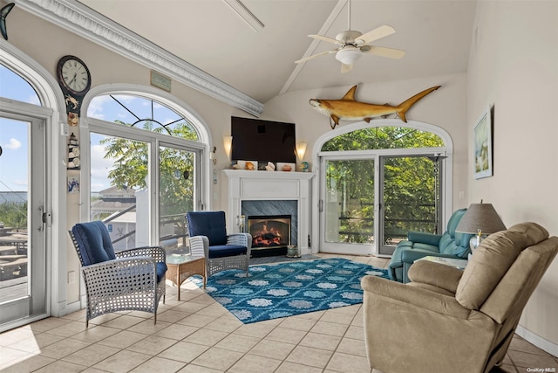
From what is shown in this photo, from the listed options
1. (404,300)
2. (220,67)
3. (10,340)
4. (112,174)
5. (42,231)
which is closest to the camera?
(404,300)

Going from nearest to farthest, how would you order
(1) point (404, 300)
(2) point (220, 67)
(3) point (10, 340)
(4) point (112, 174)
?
(1) point (404, 300) → (3) point (10, 340) → (4) point (112, 174) → (2) point (220, 67)

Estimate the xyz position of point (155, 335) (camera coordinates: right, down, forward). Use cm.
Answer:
(-103, 124, 310)

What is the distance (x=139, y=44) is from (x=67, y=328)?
10.1ft

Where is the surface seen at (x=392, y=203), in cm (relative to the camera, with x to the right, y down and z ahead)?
(203, 30, 661)

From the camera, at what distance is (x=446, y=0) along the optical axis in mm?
4809

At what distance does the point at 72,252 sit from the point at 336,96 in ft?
16.3

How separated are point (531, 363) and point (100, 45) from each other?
15.8ft

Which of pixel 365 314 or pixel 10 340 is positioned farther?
pixel 10 340

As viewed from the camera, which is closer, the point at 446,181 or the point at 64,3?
the point at 64,3

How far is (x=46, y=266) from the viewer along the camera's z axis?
3521mm

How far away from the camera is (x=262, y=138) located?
6.62 metres

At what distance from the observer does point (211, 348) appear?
282cm

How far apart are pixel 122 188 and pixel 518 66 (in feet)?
14.1

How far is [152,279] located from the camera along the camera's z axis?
11.0 ft

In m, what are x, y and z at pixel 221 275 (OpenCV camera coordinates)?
(-0.80, 1.22, 5.07)

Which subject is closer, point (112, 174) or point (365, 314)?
point (365, 314)

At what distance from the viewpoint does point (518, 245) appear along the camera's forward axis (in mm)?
2037

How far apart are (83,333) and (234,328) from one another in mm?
1267

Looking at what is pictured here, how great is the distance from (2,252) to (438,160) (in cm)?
601

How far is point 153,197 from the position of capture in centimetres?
489

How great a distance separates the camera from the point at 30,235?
3404 mm

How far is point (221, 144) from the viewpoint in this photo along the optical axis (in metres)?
6.21
